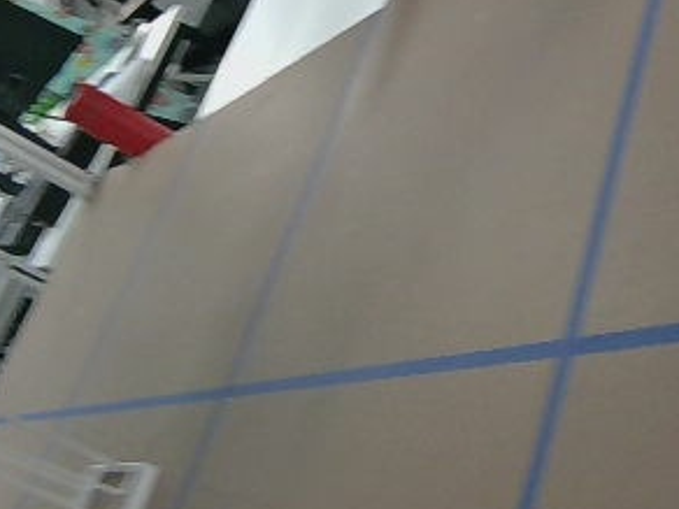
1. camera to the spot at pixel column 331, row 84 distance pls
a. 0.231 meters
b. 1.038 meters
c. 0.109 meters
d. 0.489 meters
b
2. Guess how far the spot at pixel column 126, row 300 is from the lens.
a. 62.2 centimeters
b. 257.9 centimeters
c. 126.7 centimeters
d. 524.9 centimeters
c
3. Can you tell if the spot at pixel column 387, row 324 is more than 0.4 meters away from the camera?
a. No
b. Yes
b
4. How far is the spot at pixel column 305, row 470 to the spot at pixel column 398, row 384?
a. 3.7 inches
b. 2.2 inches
a
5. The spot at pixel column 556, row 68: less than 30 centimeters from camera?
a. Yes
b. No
b
